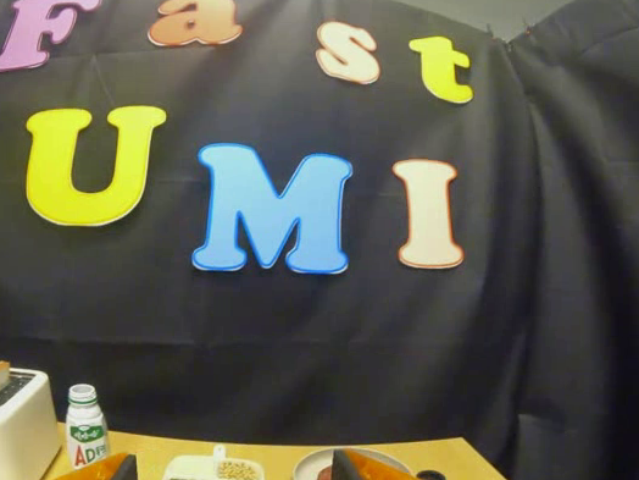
How far does the camera sit from the spot at x=574, y=412? I need it in millimetres. Roughly is fine. About 746 mm
Depth check: which is nearer the camera, the spot at x=383, y=303 or the spot at x=457, y=457? The spot at x=457, y=457
Depth to the spot at x=171, y=67, please. I need it in millimetres. Roughly is fine. About 844 mm
Looking at this photo, what's the depth of the spot at x=557, y=321? I need it in millimetres. Roughly is fine. About 879 mm
